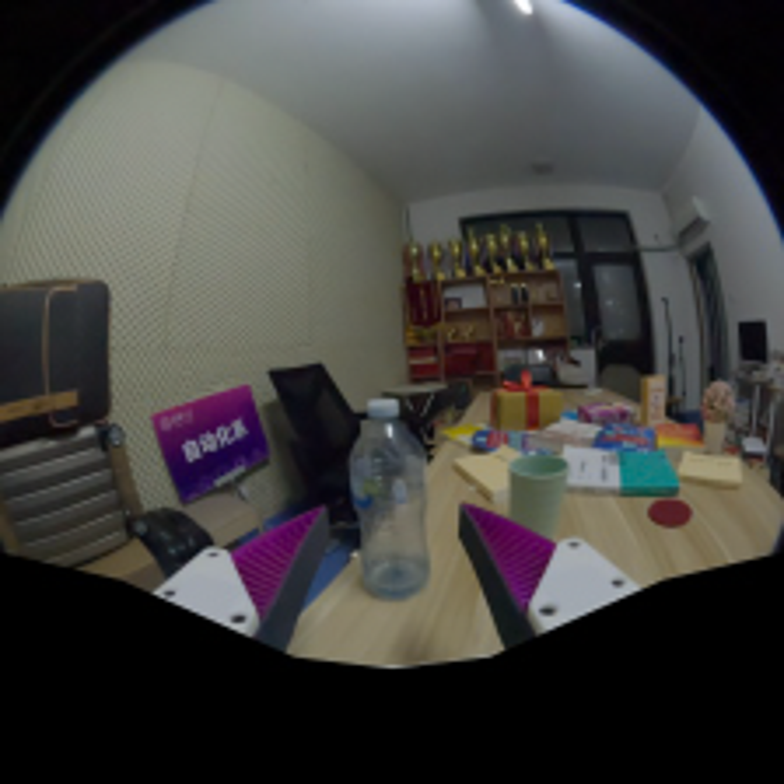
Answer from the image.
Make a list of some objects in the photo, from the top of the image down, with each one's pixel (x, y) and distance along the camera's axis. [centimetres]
gold trophy: [435, 253]; 333.0 cm
gold trophy: [411, 257]; 341.6 cm
wooden bookshelf: [509, 309]; 314.5 cm
gold gift box: [540, 407]; 84.0 cm
black office chair: [327, 428]; 162.5 cm
purple sign: [204, 442]; 119.7 cm
clear plastic bottle: [386, 463]; 26.6 cm
light green cup: [537, 495]; 32.0 cm

